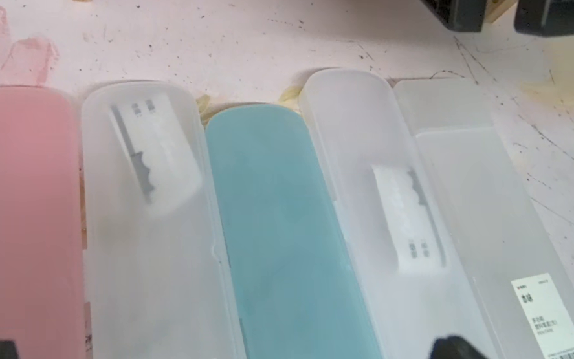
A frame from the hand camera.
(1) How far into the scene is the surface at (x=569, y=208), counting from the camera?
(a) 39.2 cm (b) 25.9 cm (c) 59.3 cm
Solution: a
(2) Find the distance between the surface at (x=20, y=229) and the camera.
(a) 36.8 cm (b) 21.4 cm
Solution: b
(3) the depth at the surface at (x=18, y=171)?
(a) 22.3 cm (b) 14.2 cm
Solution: a
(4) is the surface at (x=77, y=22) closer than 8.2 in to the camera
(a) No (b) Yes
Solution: a
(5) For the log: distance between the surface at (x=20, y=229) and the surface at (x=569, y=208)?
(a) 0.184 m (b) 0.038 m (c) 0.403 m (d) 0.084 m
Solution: c
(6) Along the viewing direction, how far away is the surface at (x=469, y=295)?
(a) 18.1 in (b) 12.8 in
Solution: b
